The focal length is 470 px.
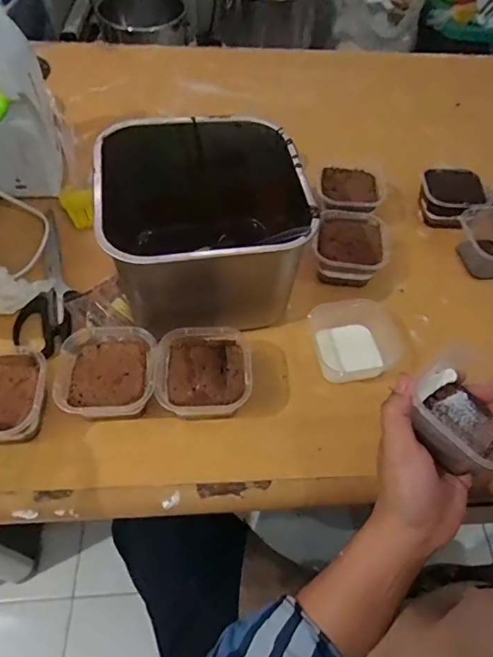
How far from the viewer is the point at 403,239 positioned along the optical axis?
0.534 meters

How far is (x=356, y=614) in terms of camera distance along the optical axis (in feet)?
0.979

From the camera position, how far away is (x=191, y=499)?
15.18 inches

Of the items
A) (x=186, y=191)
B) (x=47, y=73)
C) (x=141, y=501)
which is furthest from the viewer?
(x=47, y=73)

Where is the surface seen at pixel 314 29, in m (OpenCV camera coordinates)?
(0.251, -1.104, 1.722)

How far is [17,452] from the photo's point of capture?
0.396 m

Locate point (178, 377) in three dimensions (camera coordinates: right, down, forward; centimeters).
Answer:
(-5.6, 4.1, 39.6)

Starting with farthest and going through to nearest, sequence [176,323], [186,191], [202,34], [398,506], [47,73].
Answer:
[202,34] → [47,73] → [186,191] → [176,323] → [398,506]

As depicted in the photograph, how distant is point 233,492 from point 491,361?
0.279 m

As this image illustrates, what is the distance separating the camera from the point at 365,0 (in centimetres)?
148.9

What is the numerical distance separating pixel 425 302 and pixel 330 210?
0.142 meters

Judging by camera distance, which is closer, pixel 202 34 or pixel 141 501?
pixel 141 501

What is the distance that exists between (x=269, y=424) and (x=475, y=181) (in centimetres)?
38.3

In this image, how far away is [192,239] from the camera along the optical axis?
516 mm

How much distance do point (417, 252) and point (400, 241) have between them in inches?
0.91

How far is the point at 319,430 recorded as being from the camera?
421mm

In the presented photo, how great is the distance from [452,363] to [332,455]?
0.160 m

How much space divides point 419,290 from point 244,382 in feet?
0.761

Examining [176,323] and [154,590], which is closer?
[176,323]

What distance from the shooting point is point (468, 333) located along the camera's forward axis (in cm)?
47.7

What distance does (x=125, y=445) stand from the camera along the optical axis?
1.325ft

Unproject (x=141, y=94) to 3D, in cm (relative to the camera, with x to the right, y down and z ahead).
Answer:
(-15.8, -35.1, 71.6)

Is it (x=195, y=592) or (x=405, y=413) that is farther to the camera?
(x=195, y=592)
